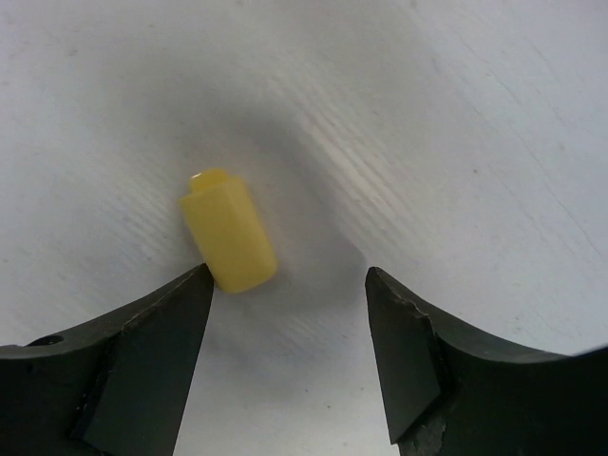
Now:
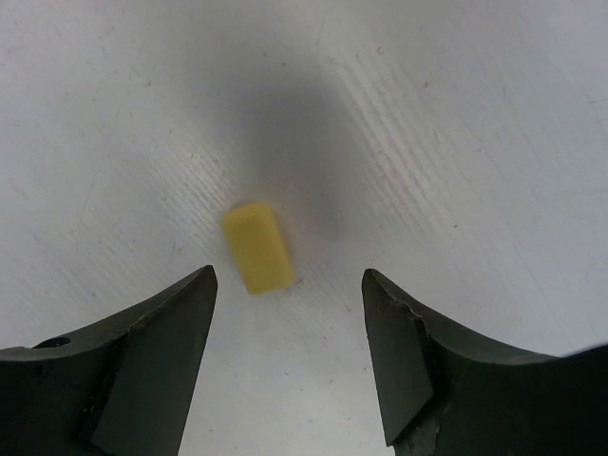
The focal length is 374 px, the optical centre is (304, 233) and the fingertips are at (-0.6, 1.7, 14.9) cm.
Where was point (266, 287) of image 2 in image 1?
[247, 281]
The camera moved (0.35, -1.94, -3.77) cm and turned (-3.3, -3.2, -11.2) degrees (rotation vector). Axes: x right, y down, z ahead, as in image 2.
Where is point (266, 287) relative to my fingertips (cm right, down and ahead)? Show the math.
Match in image 1: (247, 281)
Lens distortion: small
Corrected for the turn = (247, 281) rotated by (3.3, 3.2, 11.2) degrees = (262, 249)
Shift in y = 249 − 287 = -38 px
Pixels from centre = 249 − 233 = 16 px
Depth = (focal length × move down − pixels from centre × move ahead) / shift = (374 × (-1.94) − 16 × (-3.77)) / (-38) = (-725.56 − (-60.32)) / (-38) = -665.24 / (-38) = 17.5 cm
Right of the camera = (x − centre x) × depth / focal length = (266 − 304) × 17.5 / 374 = -1.8 cm
Down from the camera = (y − centre y) × depth / focal length = (287 − 233) × 17.5 / 374 = 2.5 cm
Offset = (right, down, depth) − fingertips = (-1.8, 2.5, 17.5) − (-0.6, 1.7, 14.9) = (-1.2, 0.8, 2.6) cm
Would the fingertips close on that exact spot? no
